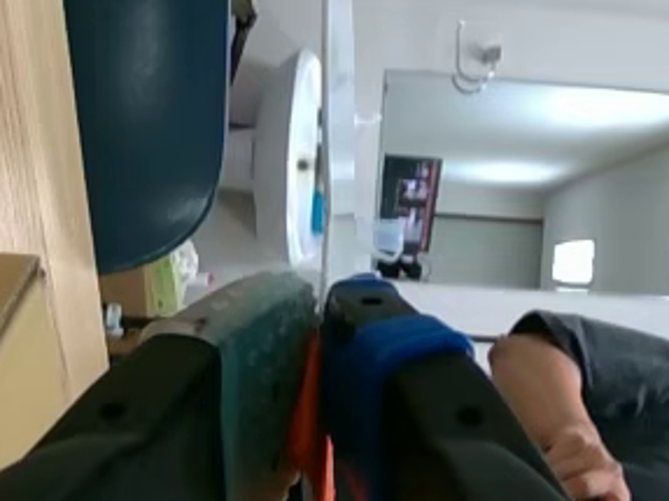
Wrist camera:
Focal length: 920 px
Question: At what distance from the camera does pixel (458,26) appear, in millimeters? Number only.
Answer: 2592

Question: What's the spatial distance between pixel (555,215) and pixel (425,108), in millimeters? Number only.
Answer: 524

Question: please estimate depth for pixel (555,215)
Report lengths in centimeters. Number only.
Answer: 276.8

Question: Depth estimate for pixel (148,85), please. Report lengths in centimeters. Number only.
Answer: 57.8

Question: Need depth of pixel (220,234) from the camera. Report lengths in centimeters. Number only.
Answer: 243.2

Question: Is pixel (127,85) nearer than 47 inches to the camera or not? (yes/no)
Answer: Yes.

